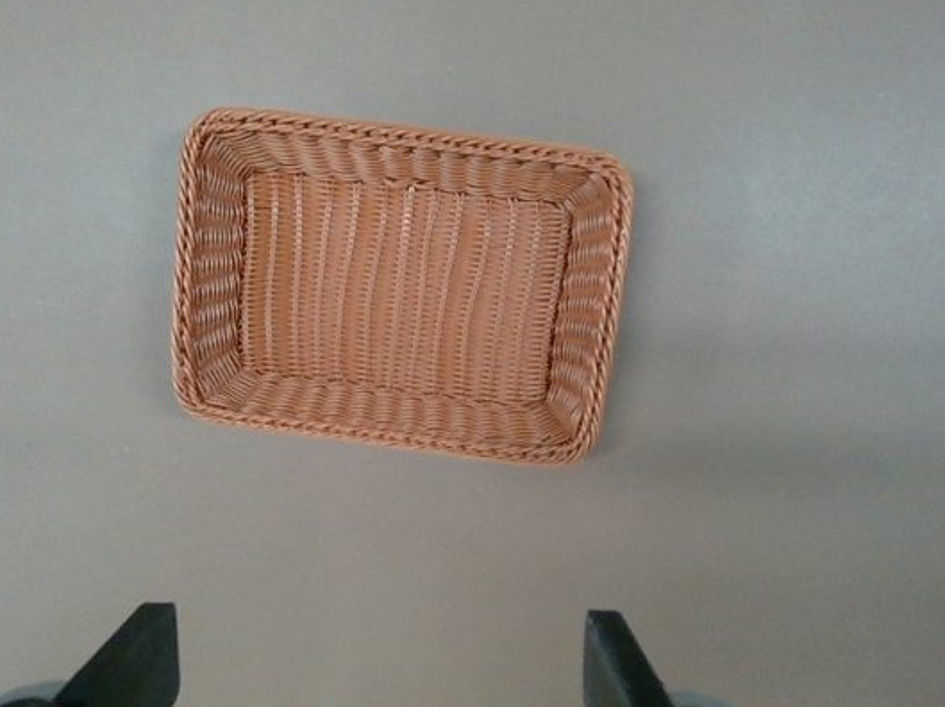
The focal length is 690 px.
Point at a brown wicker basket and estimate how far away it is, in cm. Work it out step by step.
Location: (399, 134)
Edges: (175, 258), (618, 314)
Apparent size = sqrt((618 - 175)**2 + (314 - 258)**2) = 447 px
Physical size ~ 34.3 cm
Depth = focal length * physical size / apparent size = 690 * 34.3 / 447 = 52.9 cm
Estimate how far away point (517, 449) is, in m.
0.551
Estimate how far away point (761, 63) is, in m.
0.550
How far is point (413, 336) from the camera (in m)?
0.596
